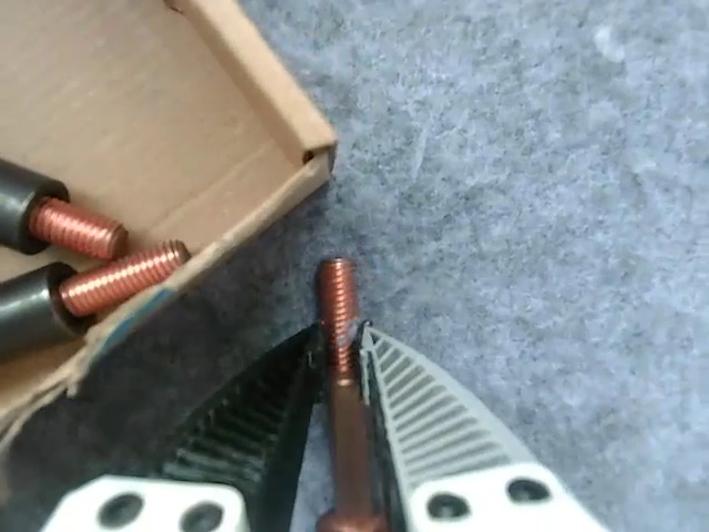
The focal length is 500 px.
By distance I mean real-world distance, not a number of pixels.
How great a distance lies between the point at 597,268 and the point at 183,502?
10.8 cm

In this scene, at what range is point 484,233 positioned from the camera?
12.6 centimetres

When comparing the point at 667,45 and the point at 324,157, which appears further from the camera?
the point at 667,45

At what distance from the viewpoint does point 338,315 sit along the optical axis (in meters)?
0.118

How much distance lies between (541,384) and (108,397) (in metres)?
0.110

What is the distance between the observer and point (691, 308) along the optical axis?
129 millimetres

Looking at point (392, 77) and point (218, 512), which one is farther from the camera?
point (392, 77)

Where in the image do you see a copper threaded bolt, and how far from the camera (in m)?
(336,295), 0.120 m

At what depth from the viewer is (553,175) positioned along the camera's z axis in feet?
0.411

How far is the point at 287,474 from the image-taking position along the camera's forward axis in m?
0.098

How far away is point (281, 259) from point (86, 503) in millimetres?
67

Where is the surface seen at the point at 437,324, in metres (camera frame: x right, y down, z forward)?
(0.021, 0.015, 0.127)

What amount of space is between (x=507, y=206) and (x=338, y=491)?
0.265 feet

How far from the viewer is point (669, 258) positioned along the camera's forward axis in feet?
0.420

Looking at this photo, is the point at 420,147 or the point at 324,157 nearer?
the point at 324,157

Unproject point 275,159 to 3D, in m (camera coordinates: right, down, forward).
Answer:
(-0.019, -0.026, 0.122)

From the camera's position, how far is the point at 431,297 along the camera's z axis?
12.7cm

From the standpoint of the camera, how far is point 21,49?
11.8 centimetres
